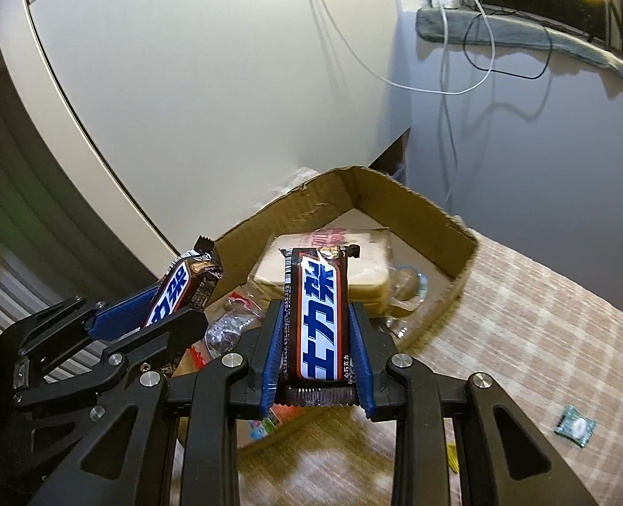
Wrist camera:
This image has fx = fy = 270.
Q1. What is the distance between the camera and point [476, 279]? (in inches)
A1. The camera is 9 inches from point [476, 279].

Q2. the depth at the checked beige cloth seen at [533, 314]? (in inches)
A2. Its depth is about 7 inches.

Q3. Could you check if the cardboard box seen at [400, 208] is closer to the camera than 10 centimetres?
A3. No.

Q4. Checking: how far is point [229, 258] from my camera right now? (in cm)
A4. I'd estimate 26 centimetres.

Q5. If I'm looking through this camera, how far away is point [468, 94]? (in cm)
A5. The depth is 46 centimetres.

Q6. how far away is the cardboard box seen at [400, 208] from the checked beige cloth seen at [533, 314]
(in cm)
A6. That's roughly 17 centimetres.

